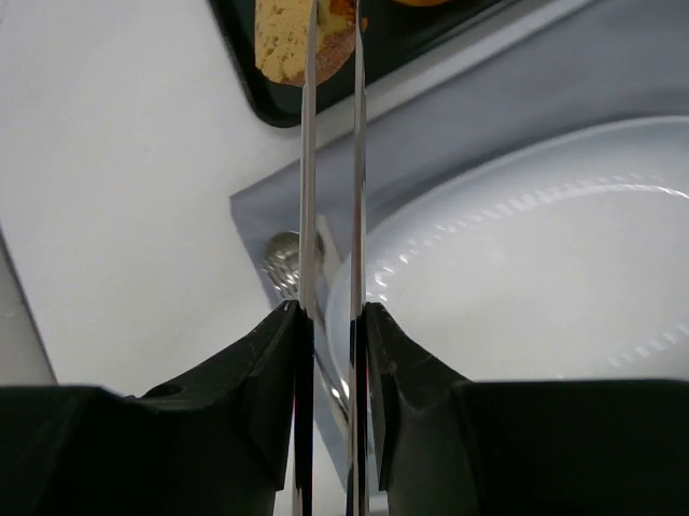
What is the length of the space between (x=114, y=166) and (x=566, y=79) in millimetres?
418

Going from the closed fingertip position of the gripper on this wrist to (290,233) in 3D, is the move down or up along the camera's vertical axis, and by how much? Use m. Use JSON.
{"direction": "up", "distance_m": 0.041}

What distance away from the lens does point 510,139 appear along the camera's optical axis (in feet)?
0.96

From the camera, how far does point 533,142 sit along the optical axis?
0.944 feet

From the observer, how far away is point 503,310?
1.018 feet

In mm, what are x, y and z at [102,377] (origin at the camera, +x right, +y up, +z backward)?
(-279, -130, -475)

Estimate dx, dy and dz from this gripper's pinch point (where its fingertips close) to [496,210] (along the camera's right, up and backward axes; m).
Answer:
(0.112, 0.054, -0.148)

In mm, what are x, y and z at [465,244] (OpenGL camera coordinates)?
(87, 14, -312)

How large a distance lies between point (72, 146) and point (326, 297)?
1.087 ft

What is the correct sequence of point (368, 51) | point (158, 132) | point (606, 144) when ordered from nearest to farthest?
point (606, 144)
point (368, 51)
point (158, 132)

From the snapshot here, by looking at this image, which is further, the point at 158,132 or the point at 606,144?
the point at 158,132

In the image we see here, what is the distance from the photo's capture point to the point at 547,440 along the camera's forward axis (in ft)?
0.10

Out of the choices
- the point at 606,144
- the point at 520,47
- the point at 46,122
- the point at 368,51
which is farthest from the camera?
the point at 46,122

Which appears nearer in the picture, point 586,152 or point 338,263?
point 586,152

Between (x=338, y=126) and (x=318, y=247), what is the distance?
10.1 cm

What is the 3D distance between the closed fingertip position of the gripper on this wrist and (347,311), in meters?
0.18

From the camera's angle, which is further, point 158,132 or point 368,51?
point 158,132

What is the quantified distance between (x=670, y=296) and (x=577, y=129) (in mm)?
124

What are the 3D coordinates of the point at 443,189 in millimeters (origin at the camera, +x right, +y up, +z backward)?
(66, 51, -290)

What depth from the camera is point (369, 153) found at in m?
0.33

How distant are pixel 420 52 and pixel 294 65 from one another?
0.392 feet

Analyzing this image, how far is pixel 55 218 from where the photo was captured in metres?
0.47

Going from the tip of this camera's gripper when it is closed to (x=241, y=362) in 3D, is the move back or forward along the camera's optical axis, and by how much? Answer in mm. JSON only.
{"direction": "back", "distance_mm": 59}

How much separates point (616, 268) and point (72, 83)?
1.750 ft

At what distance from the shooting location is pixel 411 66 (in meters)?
0.32

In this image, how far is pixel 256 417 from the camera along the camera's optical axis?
80 mm

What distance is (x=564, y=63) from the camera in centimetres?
27.6
